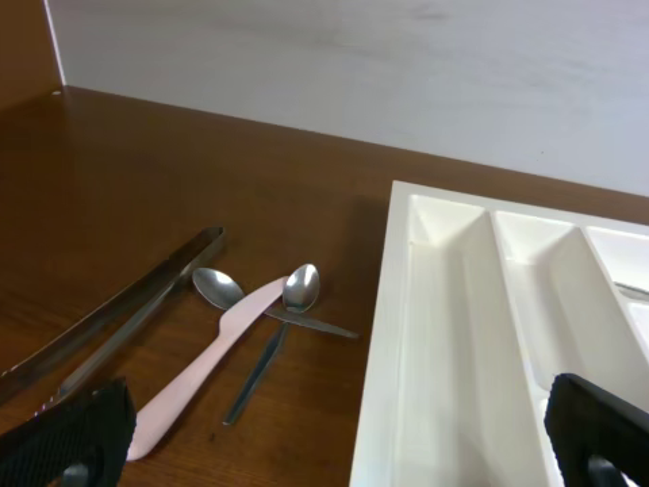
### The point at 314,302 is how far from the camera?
346 mm

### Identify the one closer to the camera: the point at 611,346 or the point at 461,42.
The point at 611,346

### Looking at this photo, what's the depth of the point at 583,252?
367 mm

